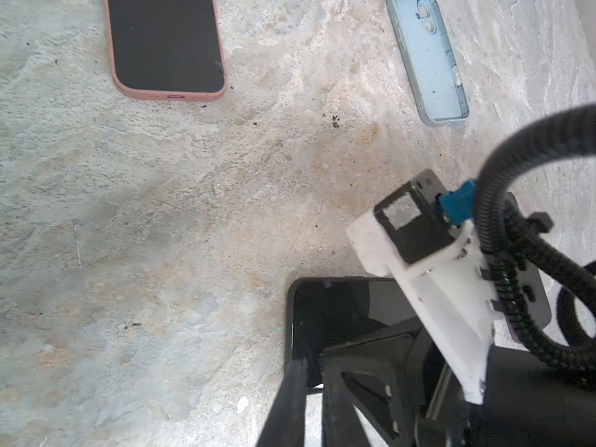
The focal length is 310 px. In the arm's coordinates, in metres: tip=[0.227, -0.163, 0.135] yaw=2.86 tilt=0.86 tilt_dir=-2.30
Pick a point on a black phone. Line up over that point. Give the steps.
Black phone: pixel (336, 309)
Spot straight below the gripper: (222, 335)
Gap right in the image ≈ 0.082 m
Gap up in the image ≈ 0.013 m
Image right, in the arm's axes = (cos(yaw), sin(yaw)) = (cos(2.86), sin(2.86)) = (-0.961, 0.278)
Image up, in the arm's axes = (-sin(yaw), cos(yaw)) = (-0.278, -0.961)
Move = gap right × image right + gap up × image up = 0.082 × (-0.961, 0.278) + 0.013 × (-0.278, -0.961) = (-0.082, 0.010) m
Target = tip + move = (0.227, -0.163) + (-0.082, 0.010) = (0.145, -0.153) m
Distance to move = √((-0.082)² + 0.010²) = 0.083 m
Lined up before the move (within 0.02 m)? 0.083 ≥ 0.02, so no
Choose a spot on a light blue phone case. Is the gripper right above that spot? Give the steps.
Light blue phone case: pixel (429, 59)
Spot straight below the gripper: (222, 335)
Gap right in the image ≈ 0.211 m
Gap up in the image ≈ 0.265 m
Image right, in the arm's axes = (cos(yaw), sin(yaw)) = (cos(2.86), sin(2.86)) = (-0.961, 0.278)
Image up, in the arm's axes = (-sin(yaw), cos(yaw)) = (-0.278, -0.961)
Move = gap right × image right + gap up × image up = 0.211 × (-0.961, 0.278) + 0.265 × (-0.278, -0.961) = (-0.276, -0.196) m
Target = tip + move = (0.227, -0.163) + (-0.276, -0.196) = (-0.049, -0.359) m
Distance to move = √((-0.276)² + (-0.196)²) = 0.339 m
Lined up (within 0.02 m)? 0.339 ≥ 0.02, so no
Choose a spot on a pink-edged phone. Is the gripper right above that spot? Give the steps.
Pink-edged phone: pixel (166, 51)
Spot straight below the gripper: (222, 335)
Gap right in the image ≈ -0.054 m
Gap up in the image ≈ 0.176 m
Image right, in the arm's axes = (cos(yaw), sin(yaw)) = (cos(2.86), sin(2.86)) = (-0.961, 0.278)
Image up, in the arm's axes = (-sin(yaw), cos(yaw)) = (-0.278, -0.961)
Move = gap right × image right + gap up × image up = -0.054 × (-0.961, 0.278) + 0.176 × (-0.278, -0.961) = (0.003, -0.184) m
Target = tip + move = (0.227, -0.163) + (0.003, -0.184) = (0.230, -0.347) m
Distance to move = √(0.003² + (-0.184)²) = 0.184 m
Lined up (within 0.02 m)? 0.184 ≥ 0.02, so no
